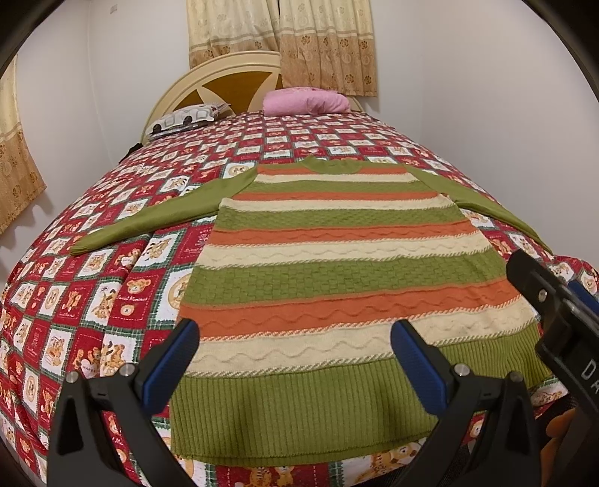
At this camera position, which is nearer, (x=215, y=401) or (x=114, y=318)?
(x=215, y=401)

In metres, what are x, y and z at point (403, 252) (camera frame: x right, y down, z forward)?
(0.136, -0.003, 0.258)

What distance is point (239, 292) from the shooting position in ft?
0.768

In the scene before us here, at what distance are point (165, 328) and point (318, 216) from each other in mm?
253

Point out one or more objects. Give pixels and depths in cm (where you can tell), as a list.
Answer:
- striped sweater (337, 262): 25.6 cm
- pink pillow (307, 102): 114.4 cm
- bed (93, 281)

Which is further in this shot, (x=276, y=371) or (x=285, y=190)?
(x=285, y=190)

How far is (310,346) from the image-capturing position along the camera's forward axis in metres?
0.188

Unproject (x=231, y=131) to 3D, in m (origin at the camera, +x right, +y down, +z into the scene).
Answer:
(-0.298, -0.606, 0.983)

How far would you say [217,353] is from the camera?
0.187 metres

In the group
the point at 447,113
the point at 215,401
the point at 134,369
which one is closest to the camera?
the point at 134,369

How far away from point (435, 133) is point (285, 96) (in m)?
1.344

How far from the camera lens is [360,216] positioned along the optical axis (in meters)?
0.326

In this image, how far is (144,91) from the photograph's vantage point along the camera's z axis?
128.7cm

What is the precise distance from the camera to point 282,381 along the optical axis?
0.551ft

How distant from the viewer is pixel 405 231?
29.1 centimetres

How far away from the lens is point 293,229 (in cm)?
31.1

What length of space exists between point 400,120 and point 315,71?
0.902 m

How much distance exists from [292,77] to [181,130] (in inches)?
36.32
